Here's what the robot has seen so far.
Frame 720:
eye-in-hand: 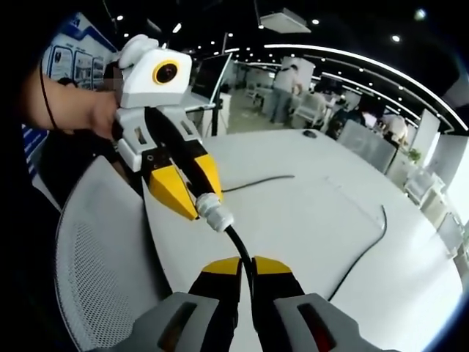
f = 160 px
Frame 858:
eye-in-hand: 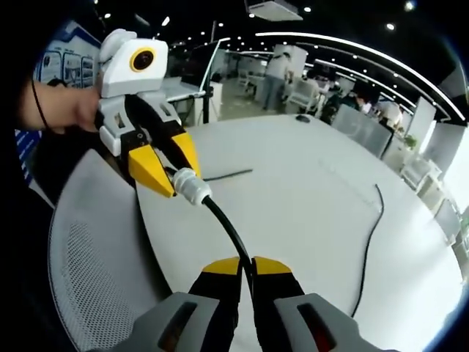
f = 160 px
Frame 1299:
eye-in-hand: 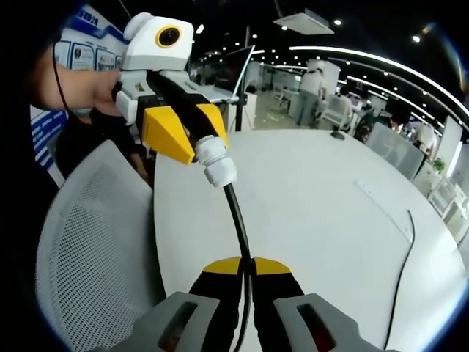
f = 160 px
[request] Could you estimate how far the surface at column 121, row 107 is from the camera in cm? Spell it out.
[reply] Nine centimetres.
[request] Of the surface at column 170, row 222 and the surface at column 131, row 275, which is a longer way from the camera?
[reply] The surface at column 170, row 222.
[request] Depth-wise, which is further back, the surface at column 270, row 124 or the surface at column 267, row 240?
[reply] The surface at column 270, row 124.
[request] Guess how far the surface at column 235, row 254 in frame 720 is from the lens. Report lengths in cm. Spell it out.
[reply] Twenty-seven centimetres.
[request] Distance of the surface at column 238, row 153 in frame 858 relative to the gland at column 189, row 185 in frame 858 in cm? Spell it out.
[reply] Forty centimetres.
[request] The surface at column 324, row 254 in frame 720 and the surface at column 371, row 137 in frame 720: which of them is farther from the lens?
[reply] The surface at column 371, row 137 in frame 720.
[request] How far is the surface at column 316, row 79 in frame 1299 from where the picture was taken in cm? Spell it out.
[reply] Two hundred sixty-six centimetres.
